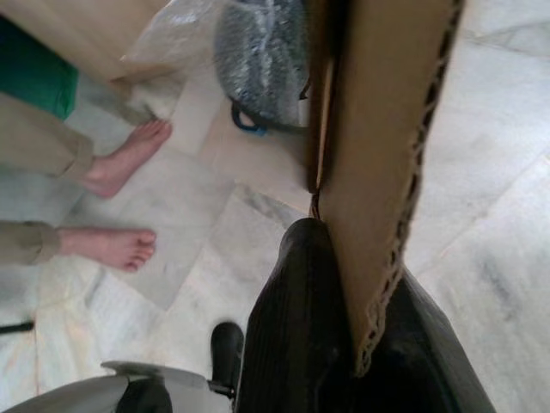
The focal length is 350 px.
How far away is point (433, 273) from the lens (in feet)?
2.004

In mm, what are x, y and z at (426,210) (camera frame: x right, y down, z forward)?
(276, 11, 632)

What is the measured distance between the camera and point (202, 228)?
0.740 meters

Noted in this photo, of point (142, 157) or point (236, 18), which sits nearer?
point (236, 18)

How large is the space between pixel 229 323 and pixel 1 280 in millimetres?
611

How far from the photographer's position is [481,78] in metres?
0.653

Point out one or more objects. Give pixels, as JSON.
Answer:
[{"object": "cardboard", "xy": [388, 154]}]

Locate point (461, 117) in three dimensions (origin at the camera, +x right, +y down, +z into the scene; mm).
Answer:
(350, -163, 648)

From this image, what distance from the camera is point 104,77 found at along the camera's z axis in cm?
77.8

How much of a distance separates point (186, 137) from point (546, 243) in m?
0.727

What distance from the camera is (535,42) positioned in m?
0.643

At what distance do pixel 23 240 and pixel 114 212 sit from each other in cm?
19.3

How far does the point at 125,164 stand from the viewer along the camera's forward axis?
2.528 ft

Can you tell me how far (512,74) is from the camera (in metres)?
0.642

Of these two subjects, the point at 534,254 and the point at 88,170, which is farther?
the point at 88,170

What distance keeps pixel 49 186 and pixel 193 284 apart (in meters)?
0.484

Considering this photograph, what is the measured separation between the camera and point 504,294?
581 millimetres

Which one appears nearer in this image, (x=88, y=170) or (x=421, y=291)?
(x=421, y=291)
